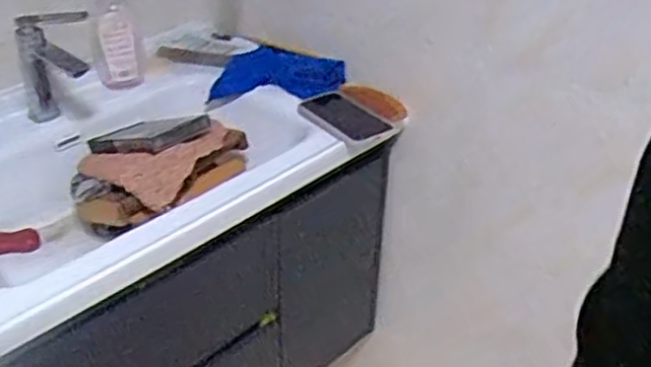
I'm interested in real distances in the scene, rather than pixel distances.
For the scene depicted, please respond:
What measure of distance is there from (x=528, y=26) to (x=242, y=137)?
454mm

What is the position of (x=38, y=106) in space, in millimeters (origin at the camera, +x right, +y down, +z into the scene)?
(-485, -133, 1135)

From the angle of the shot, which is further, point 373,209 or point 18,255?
point 373,209

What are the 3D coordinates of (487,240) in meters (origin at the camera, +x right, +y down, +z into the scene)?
(0.235, 0.086, 1.086)

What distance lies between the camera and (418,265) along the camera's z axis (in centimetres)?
121.4

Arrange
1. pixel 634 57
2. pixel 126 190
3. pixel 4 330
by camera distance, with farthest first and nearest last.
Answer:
pixel 126 190 → pixel 634 57 → pixel 4 330

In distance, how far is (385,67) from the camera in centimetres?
115.2

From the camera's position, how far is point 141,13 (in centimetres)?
123.6

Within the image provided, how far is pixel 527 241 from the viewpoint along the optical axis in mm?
1041

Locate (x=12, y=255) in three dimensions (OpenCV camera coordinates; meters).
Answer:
(-0.491, 0.112, 1.036)

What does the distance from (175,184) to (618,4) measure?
602mm

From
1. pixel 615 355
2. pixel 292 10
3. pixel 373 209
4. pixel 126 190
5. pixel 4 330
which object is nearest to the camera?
pixel 615 355

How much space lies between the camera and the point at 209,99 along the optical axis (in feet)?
4.170

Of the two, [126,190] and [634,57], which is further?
[126,190]

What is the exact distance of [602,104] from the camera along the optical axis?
93.0 cm

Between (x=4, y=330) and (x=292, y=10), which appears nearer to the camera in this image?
(x=4, y=330)

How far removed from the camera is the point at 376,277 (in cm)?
137.8

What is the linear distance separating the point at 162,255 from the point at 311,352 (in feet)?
1.790

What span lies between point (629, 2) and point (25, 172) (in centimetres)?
88.6

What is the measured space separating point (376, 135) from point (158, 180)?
33.3 cm

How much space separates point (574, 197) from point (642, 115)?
0.141 metres

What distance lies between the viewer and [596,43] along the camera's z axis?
0.926 meters

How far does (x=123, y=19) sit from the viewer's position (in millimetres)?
1205
